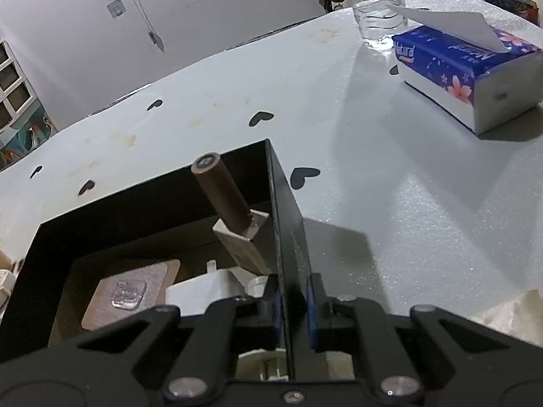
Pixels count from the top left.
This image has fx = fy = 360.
Which side, right or left, should the arm veer to avoid clipping the blue tissue pack?
Answer:
left
Would choosing the white charger block seen at (193, 296) be an error if the request was for whichever of the white charger block seen at (193, 296) and the blue tissue pack is further left in the image?
Answer:
no
